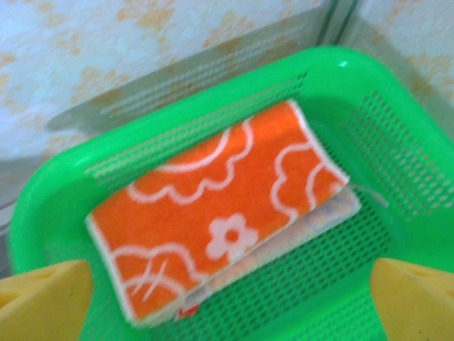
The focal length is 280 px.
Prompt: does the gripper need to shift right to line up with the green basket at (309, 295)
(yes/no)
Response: yes

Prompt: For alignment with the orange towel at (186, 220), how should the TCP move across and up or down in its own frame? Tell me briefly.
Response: It's 4.4 cm left and 9.7 cm down.

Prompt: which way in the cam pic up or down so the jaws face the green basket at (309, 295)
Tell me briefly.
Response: Head down to aim at the green basket at (309, 295).

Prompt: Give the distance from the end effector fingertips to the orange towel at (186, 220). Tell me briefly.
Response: Something like 19.2 cm.

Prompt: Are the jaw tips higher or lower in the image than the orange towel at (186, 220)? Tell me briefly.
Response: In the image, the jaw tips appear lower than the orange towel at (186, 220).

